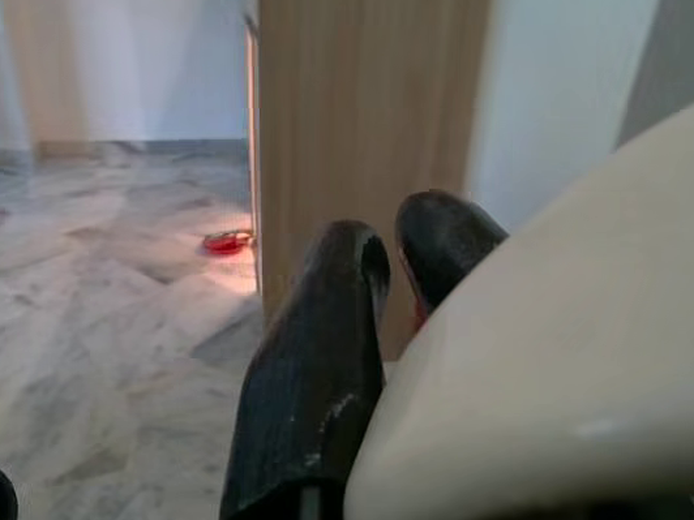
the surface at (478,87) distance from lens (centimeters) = 105
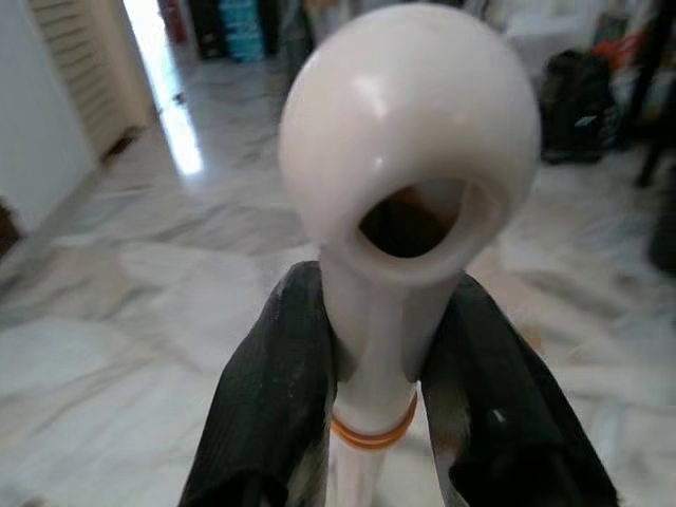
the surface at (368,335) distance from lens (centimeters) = 7
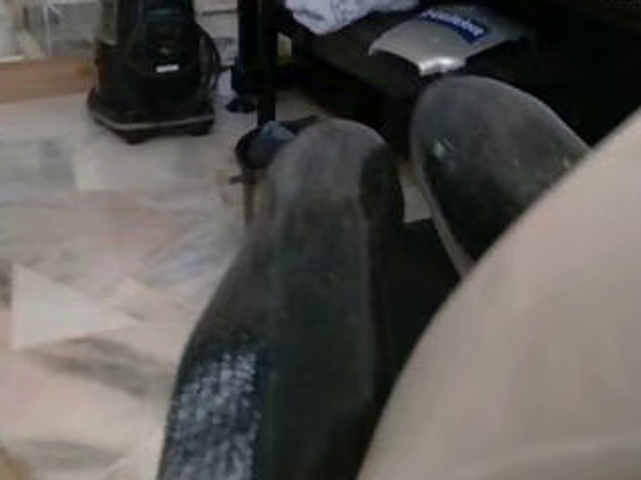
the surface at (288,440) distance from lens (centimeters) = 9
